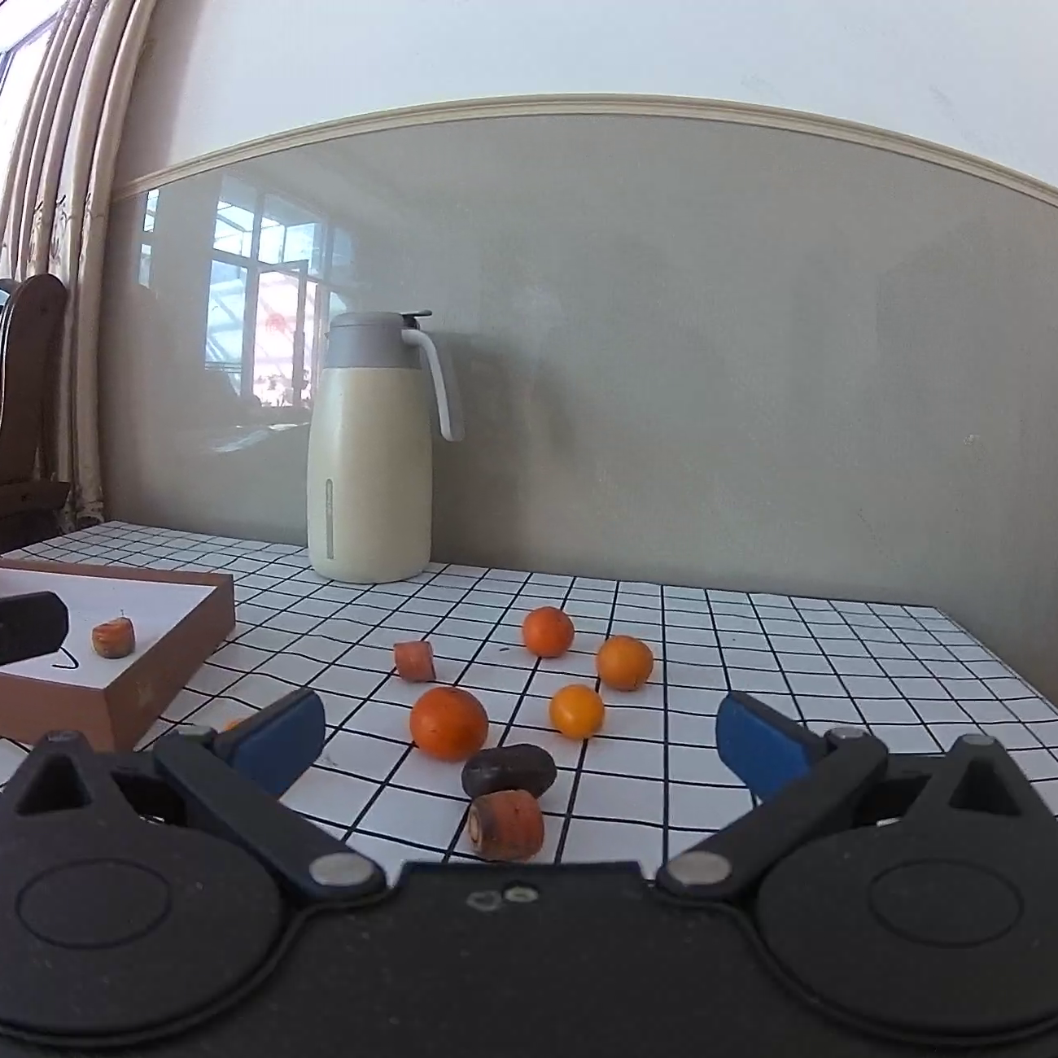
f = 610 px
(1) narrower than 0.07 m, the orange at pixel <448, 721>? (Y/N)
Solution: Y
(2) what depth is the shallow brown box at
Answer in metres. Round it. Number only.
Solution: 0.26
